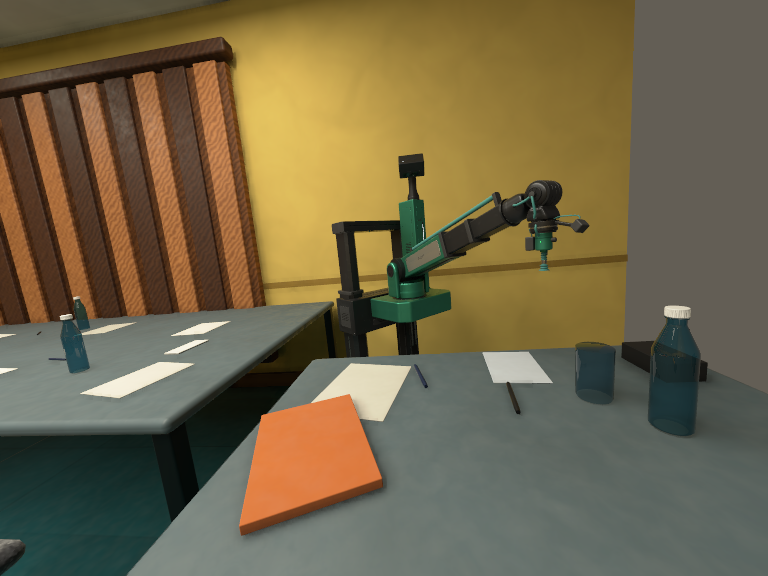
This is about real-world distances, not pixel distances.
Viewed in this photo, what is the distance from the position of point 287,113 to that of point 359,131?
1.886 feet

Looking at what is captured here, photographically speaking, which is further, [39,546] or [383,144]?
[383,144]

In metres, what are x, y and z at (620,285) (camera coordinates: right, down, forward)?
(1.752, -0.019, 2.118)

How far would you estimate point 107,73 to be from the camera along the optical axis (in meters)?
2.144

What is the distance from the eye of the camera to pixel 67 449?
6.115ft

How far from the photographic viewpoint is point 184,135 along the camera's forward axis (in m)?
2.160

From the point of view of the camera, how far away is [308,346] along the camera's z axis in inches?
96.84

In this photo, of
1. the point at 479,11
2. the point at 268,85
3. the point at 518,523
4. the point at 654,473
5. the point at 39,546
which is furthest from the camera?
the point at 268,85

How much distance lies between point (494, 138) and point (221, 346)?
2.183m

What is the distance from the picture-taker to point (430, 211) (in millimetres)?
2180

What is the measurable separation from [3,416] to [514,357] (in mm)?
1578

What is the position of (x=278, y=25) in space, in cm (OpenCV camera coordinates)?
(-77.2, -192.0, 209.2)

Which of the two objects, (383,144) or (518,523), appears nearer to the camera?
(518,523)

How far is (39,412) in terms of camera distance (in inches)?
33.95

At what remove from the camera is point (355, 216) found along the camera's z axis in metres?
2.246

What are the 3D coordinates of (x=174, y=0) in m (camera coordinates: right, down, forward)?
(-1.510, -2.072, 2.061)

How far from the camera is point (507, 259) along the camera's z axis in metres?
2.175

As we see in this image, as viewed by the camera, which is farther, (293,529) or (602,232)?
(602,232)

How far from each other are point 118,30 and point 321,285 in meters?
2.512

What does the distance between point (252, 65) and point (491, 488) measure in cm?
286.6

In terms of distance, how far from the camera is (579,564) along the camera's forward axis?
13.62 inches

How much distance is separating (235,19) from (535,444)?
3102mm

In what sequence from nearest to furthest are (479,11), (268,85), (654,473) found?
(654,473) < (479,11) < (268,85)
